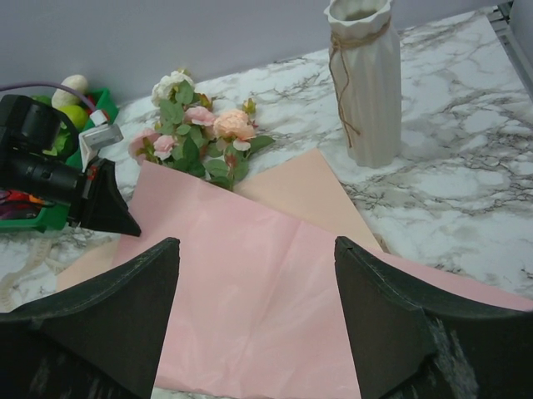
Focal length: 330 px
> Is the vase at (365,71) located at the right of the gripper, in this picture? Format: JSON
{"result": true}
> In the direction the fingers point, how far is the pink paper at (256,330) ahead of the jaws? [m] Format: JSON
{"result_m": 0.069}
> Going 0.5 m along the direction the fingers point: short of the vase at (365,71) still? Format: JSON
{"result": false}
